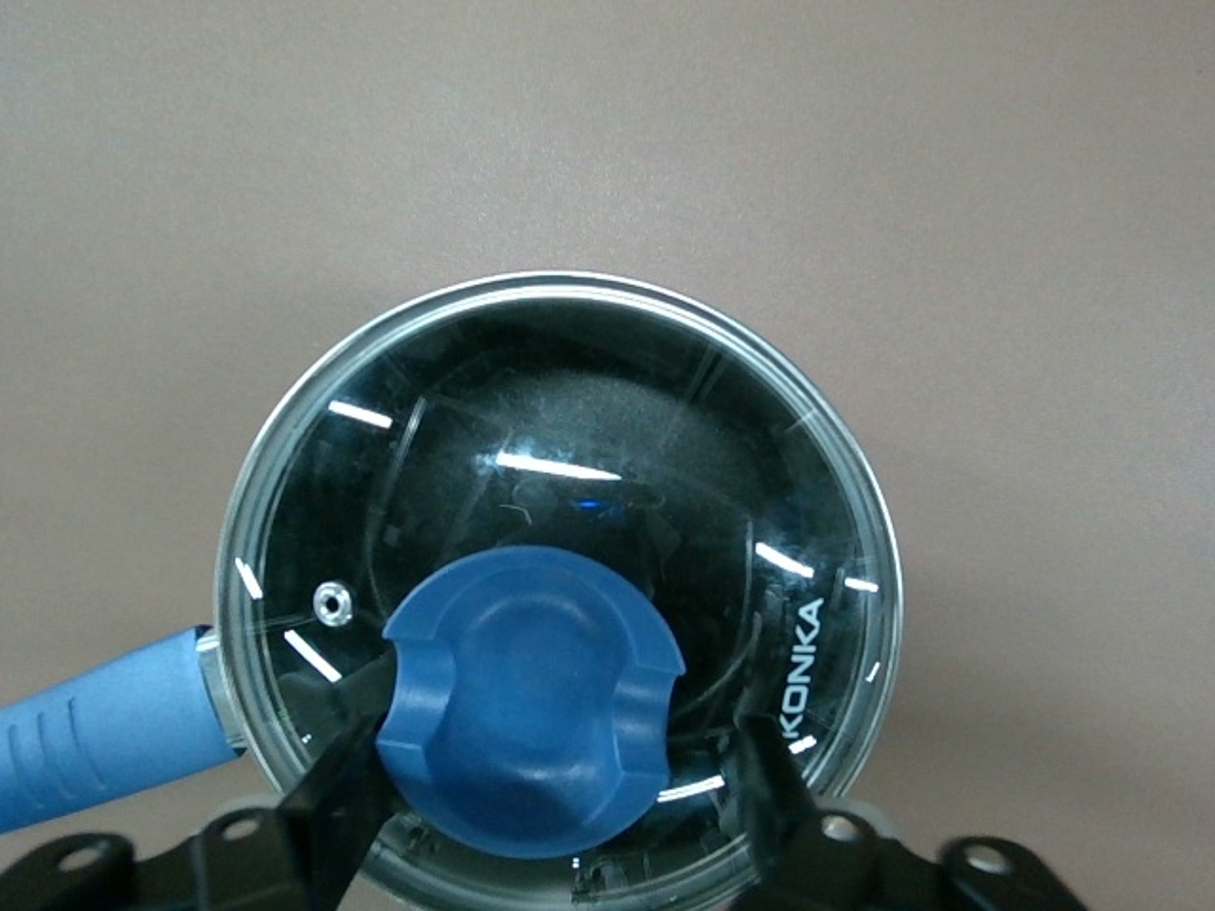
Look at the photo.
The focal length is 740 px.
1. How wide must the gripper open to fit around the blue knob? Give it in centimeters.
5.1 centimeters
2. What's the depth of the blue knob in this frame? Give it in centimeters.
13.8 centimeters
